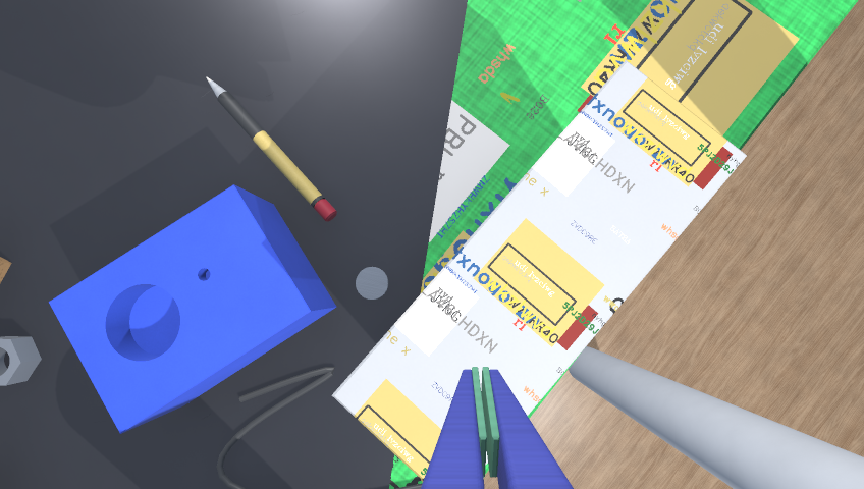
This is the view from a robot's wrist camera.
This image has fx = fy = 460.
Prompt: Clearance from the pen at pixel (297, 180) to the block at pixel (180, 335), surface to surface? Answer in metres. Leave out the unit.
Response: 0.017

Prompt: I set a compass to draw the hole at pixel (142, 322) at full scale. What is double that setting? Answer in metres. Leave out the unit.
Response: 0.036

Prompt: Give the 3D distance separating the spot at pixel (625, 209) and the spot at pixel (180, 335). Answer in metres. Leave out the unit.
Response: 0.202

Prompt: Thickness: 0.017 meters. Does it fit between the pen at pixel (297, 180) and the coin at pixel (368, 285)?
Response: yes

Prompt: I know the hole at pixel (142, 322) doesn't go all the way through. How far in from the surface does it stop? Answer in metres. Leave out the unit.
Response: 0.017

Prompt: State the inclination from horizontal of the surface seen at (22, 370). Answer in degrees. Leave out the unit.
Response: 89

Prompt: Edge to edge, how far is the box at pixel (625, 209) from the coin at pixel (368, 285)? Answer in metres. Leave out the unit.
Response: 0.020

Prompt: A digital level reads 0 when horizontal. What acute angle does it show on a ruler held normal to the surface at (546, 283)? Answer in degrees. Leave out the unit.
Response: 90

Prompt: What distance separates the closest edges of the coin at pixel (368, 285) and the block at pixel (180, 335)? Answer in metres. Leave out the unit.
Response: 0.015

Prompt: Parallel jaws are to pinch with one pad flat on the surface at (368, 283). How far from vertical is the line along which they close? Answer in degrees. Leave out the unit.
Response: 0

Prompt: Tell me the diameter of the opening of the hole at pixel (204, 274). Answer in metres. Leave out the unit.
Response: 0.006

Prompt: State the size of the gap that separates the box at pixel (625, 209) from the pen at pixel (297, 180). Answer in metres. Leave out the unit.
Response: 0.072

